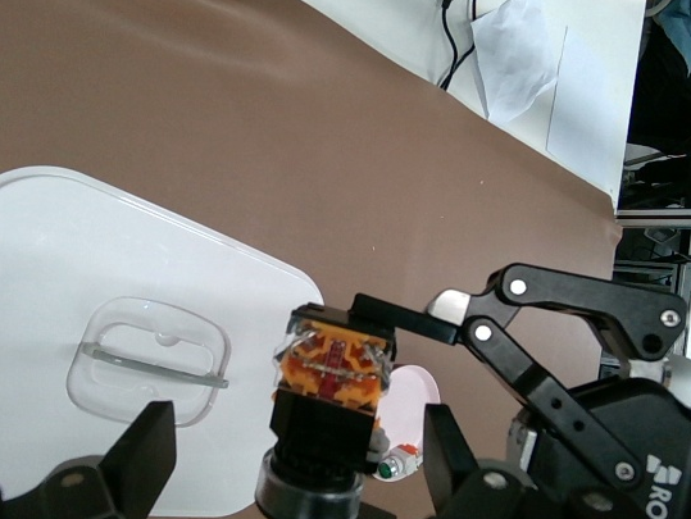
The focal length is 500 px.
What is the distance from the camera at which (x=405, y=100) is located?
776 millimetres

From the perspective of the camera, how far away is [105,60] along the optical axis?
1.623ft

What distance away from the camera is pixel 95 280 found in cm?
36.3

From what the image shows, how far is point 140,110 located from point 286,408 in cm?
45.7

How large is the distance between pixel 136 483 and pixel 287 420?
52mm

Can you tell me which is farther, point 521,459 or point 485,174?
point 485,174

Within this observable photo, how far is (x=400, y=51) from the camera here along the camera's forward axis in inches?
30.25

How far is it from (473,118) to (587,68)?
472mm

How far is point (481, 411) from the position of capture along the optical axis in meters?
0.954

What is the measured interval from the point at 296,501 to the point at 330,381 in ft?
0.125

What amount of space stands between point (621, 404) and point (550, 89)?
102.2cm

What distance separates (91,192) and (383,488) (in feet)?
2.139

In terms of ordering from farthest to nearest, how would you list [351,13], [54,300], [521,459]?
1. [351,13]
2. [54,300]
3. [521,459]

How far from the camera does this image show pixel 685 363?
202 mm

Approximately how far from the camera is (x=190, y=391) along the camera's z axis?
41.8 cm

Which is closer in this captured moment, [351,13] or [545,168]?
[351,13]

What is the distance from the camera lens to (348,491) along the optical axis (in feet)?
0.526

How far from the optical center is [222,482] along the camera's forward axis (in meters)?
0.444

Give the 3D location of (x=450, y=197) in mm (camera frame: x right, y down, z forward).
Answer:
(180, -106, 859)

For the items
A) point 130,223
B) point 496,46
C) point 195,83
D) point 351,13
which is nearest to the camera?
point 130,223

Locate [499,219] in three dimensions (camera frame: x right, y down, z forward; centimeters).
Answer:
(29.2, -7.6, 95.3)

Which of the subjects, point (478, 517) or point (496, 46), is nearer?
point (478, 517)

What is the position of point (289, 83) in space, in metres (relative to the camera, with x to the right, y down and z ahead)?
(-0.073, -0.228, 0.637)
